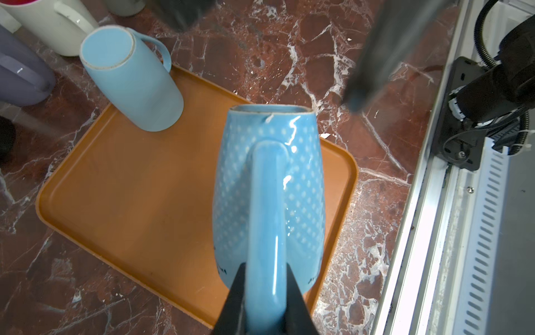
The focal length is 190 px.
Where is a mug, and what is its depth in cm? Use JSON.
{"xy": [268, 213], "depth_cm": 7.3}
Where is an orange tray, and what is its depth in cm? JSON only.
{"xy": [125, 198], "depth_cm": 26.1}
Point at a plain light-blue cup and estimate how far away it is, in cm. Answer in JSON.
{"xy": [127, 71], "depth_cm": 20.1}
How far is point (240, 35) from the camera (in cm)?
34.8
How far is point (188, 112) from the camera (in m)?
0.299
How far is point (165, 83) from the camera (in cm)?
24.7
